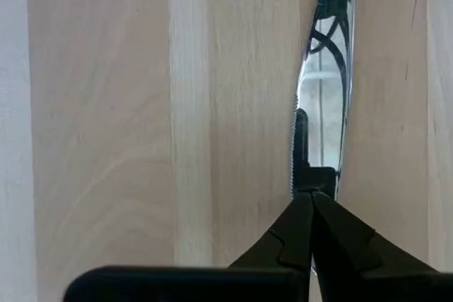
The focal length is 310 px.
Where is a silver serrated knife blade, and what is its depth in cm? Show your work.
Position in the image: (322, 103)
Endpoints: (297, 86), (351, 92)
Size in the image = sqrt((351 - 297)^2 + (92 - 86)^2) = 54 px
True size ≈ 1.8 cm
Distance from the camera = focal length * true size / size in the image = 310 * 1.8 / 54 = 10.3 cm
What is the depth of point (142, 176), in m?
0.094
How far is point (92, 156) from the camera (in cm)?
9.2
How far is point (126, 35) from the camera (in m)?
0.092
